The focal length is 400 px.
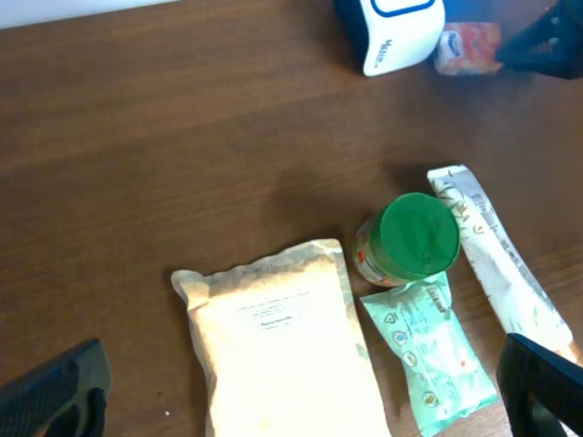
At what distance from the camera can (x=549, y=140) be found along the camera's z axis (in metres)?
0.437

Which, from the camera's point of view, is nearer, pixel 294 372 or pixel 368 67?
pixel 294 372

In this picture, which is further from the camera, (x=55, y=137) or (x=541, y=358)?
(x=55, y=137)

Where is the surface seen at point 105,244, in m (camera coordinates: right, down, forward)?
(-0.162, 0.023, 0.349)

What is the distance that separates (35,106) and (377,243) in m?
0.339

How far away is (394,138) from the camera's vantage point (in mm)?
413

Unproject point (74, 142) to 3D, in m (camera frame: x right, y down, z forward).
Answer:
(-0.201, -0.070, 0.371)

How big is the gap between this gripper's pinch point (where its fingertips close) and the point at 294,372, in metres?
0.244

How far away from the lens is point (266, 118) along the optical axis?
0.401m

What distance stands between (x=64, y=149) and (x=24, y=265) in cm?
10.8

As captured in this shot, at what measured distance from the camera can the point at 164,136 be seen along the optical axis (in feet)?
1.257

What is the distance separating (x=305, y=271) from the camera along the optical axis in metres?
0.344

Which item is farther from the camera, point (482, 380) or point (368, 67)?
point (368, 67)

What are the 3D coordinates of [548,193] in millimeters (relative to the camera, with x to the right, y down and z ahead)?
(281, -27, 418)

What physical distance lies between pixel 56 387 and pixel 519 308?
356mm

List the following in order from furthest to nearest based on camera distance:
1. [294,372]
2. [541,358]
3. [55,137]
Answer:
1. [55,137]
2. [294,372]
3. [541,358]

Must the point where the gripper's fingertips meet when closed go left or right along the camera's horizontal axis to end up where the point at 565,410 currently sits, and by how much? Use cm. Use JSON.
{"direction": "right", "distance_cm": 4.8}

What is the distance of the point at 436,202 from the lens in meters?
0.306

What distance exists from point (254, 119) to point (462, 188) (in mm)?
213

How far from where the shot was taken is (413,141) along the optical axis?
0.415 meters

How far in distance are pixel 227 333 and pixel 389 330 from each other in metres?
0.134

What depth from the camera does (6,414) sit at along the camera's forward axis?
0.216ft

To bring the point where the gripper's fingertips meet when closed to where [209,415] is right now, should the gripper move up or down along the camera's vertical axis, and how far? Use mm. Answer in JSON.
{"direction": "down", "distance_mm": 119}

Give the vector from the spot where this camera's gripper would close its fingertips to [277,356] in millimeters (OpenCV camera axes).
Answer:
(-14, 78, 226)

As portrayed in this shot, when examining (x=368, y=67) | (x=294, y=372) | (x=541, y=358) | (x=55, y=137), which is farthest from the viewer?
(x=368, y=67)

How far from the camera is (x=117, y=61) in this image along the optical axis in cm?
39.9

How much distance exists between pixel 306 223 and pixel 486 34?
30.1 cm
